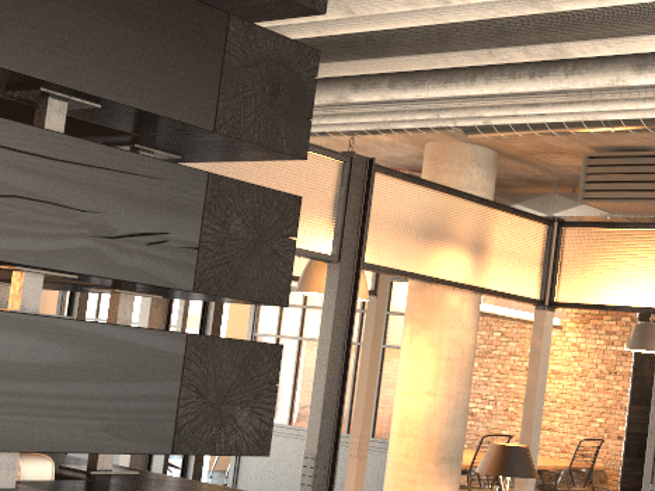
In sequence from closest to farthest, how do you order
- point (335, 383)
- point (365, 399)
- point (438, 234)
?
point (335, 383), point (438, 234), point (365, 399)

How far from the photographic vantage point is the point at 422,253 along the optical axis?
728 cm

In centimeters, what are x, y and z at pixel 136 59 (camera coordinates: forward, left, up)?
(284, 40, 41)

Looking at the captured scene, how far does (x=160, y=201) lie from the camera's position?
9.44 ft

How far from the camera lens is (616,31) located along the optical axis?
370 centimetres

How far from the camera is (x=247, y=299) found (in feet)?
10.0

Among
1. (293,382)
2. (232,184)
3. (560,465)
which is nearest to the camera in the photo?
(232,184)

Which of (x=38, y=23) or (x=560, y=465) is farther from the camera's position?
(x=560, y=465)

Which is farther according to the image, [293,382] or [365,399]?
[293,382]

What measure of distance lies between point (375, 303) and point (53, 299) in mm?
6322

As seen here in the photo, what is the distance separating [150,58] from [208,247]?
1.48 feet

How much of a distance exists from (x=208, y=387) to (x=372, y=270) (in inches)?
157

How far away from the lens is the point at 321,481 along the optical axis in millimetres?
6728

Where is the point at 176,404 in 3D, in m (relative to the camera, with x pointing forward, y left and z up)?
(2.91, 0.34, -0.38)

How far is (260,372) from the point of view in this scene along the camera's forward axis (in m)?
3.08

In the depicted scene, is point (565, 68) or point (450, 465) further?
point (450, 465)

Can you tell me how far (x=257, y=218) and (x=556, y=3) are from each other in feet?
4.03

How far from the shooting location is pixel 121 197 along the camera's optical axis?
2811mm

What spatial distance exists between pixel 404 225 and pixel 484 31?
316cm

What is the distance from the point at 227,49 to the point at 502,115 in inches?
98.8

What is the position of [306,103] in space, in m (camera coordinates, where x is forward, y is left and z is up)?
(3.17, 0.04, 0.37)

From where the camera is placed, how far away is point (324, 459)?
6748 mm

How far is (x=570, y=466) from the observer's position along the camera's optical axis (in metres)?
12.1
